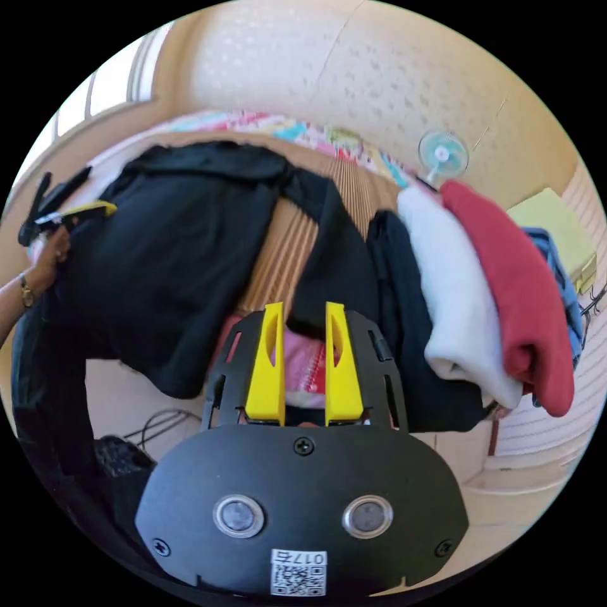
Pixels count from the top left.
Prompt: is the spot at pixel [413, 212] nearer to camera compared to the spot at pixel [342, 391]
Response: no

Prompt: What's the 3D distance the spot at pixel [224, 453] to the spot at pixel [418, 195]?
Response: 42.7 cm

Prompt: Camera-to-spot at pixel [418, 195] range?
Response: 26.2 cm

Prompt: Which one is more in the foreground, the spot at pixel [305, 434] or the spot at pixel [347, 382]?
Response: the spot at pixel [305, 434]

